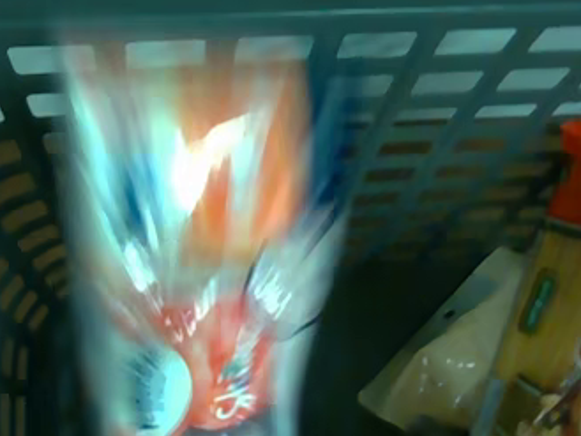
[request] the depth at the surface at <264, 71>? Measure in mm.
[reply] The depth of the surface at <264, 71> is 204mm.
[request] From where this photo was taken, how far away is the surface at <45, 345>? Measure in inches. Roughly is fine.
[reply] The surface at <45, 345> has a depth from the camera of 13in.
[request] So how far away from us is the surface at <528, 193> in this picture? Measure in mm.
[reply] Looking through the camera, the surface at <528, 193> is about 335mm away.
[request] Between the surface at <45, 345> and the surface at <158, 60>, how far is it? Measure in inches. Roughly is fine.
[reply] distance from the surface at <158, 60> to the surface at <45, 345> is roughly 8in
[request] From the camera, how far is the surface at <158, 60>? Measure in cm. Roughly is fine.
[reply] The surface at <158, 60> has a depth from the camera of 19cm.
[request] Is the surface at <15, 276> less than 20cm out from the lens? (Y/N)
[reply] N
